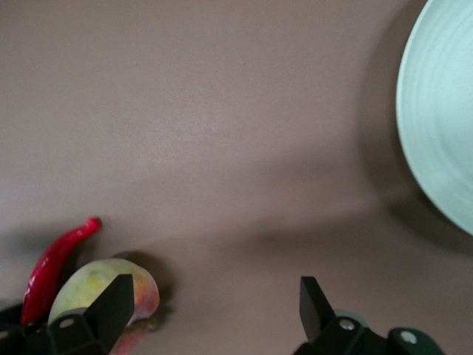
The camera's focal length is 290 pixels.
Report the distance the mint green plate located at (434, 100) lies ahead of the fingertips along the gripper's heading. (in cm) Use a full sentence.
The forward offset of the mint green plate from the gripper's fingertips along the tool axis is 5.3 cm.

Estimate the left/right move needed to align the gripper with the mint green plate. (in cm) Use a full sentence.
The horizontal offset in the image from the tool tip to the mint green plate is 15.3 cm right.

How far vertically does the curved red chili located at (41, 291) sit from the gripper's forward line, in the gripper's own frame, in cm? Use a full sentence.
From the hand camera's perspective, the curved red chili is offset from the gripper centerline by 5.0 cm down.

